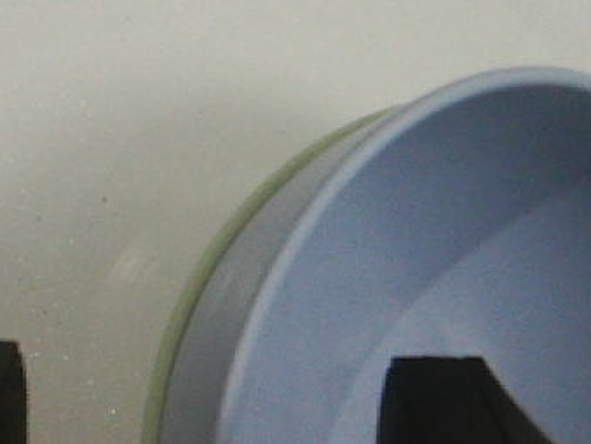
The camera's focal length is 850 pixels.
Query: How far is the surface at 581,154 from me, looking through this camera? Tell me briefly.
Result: The camera is 18.2 cm from the surface at 581,154.
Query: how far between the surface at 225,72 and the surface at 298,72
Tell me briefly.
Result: roughly 1.9 cm
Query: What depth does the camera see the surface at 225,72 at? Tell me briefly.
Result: 21.1 cm.
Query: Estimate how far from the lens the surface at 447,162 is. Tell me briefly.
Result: Approximately 18.4 cm.
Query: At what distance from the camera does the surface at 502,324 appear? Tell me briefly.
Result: Somewhere near 21.3 cm.
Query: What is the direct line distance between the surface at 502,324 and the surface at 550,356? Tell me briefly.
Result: Around 1.3 cm.
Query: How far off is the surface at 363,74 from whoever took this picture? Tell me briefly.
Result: I'd say 22.3 cm.
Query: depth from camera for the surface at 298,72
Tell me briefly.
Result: Depth: 21.7 cm.
